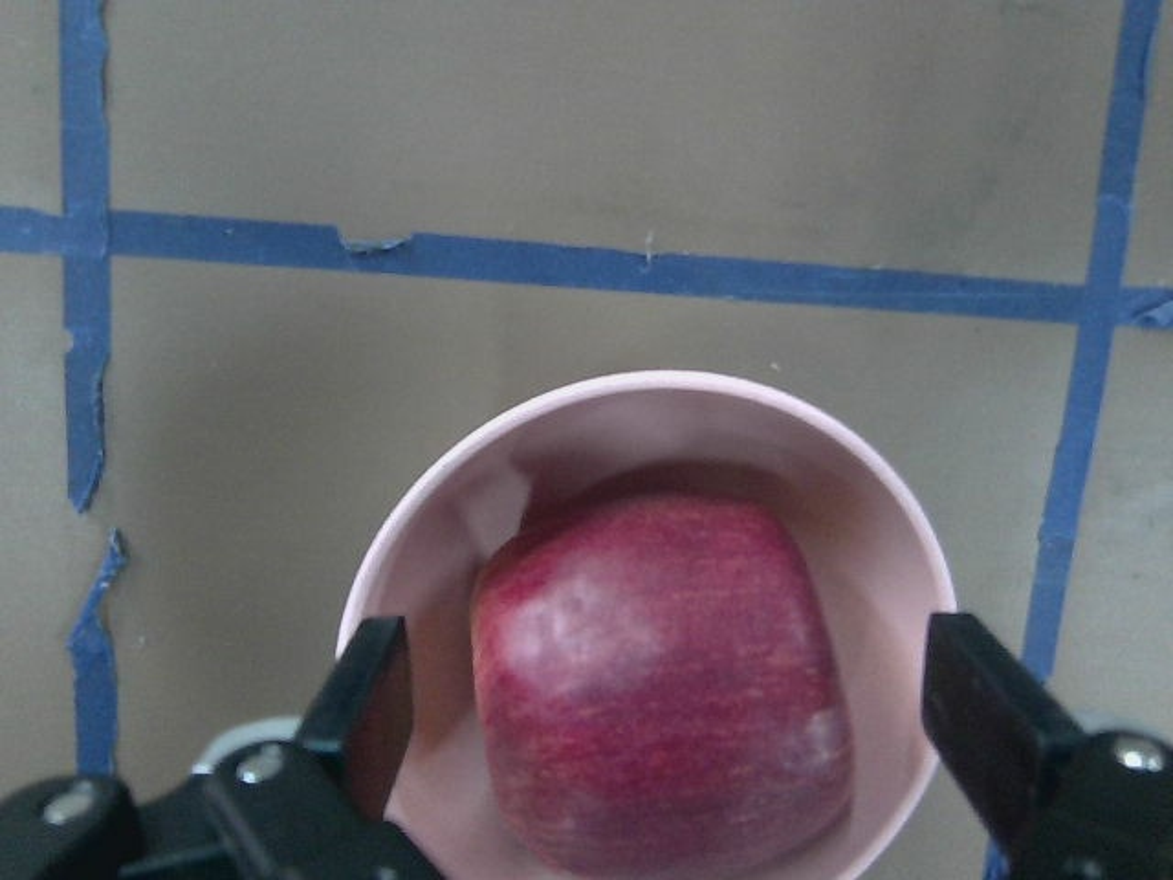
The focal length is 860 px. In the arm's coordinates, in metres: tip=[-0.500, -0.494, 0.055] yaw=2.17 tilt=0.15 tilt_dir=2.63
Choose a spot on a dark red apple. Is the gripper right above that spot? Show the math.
Dark red apple: at (660, 679)
Going straight down, the gripper lands at: (663, 644)
Offset right in the image ≈ -0.002 m
Offset up in the image ≈ -0.002 m
Image right, in the arm's axes = (cos(yaw), sin(yaw)) = (cos(2.17), sin(2.17)) = (-0.564, 0.826)
Image up, in the arm's axes = (-sin(yaw), cos(yaw)) = (-0.826, -0.564)
Move = offset right · image right + offset up · image up = -0.002 · (-0.564, 0.826) + (-0.002) · (-0.826, -0.564) = (0.003, -0.001) m
Goal = tip + move = (-0.500, -0.494) + (0.003, -0.001) = (-0.497, -0.495) m
Length of the move = √(0.003² + (-0.001)²) = 0.003 m
Lined up (within 0.02 m)? 0.003 < 0.02, so yes
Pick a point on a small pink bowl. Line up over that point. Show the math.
Small pink bowl: at (442, 494)
Going straight down, the gripper lands at: (663, 644)
Offset right in the image ≈ -0.040 m
Offset up in the image ≈ 0.026 m
Image right, in the arm's axes = (cos(yaw), sin(yaw)) = (cos(2.17), sin(2.17)) = (-0.564, 0.826)
Image up, in the arm's axes = (-sin(yaw), cos(yaw)) = (-0.826, -0.564)
Move = offset right · image right + offset up · image up = -0.040 · (-0.564, 0.826) + 0.026 · (-0.826, -0.564) = (0.001, -0.048) m
Goal = tip + move = (-0.500, -0.494) + (0.001, -0.048) = (-0.499, -0.542) m
Length of the move = √(0.001² + (-0.048)²) = 0.048 m
Lined up before the move (within 0.02 m)? 0.048 ≥ 0.02, so no
